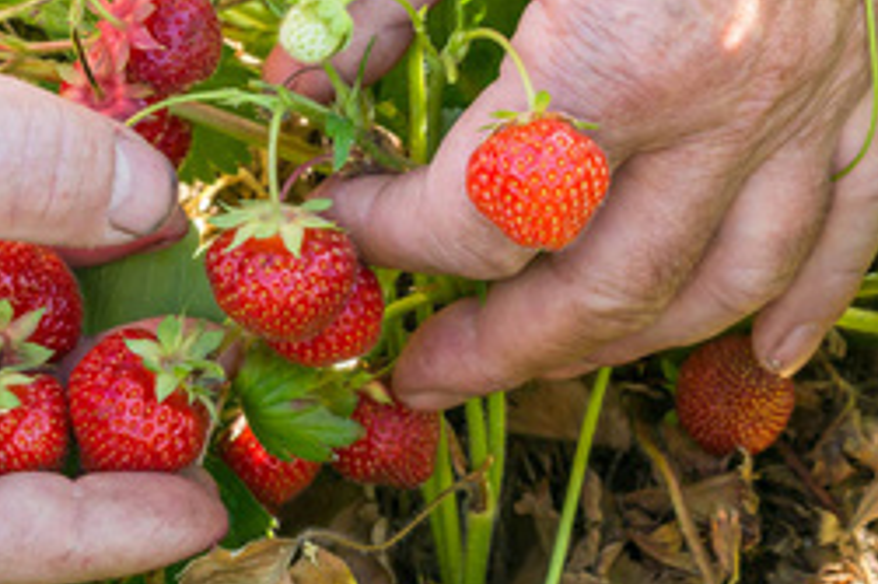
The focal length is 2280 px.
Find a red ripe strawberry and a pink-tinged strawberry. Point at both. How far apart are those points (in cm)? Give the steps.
Red ripe strawberry: pixel (5, 281), depth ≈ 36.8 cm
Pink-tinged strawberry: pixel (145, 396), depth ≈ 35.6 cm
Gap across the image ≈ 2.9 cm
Depth gap = 36.8 - 35.6 = 1.2 cm
Straight-line distance = √(gap across the image² + depth gap²) = √(2.9² + 1.2²) = 3.1 cm
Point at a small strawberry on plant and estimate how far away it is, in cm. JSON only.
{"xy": [536, 173], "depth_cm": 32.0}
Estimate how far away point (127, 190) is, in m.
0.344
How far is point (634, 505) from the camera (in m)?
0.450
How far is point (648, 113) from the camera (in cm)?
34.3
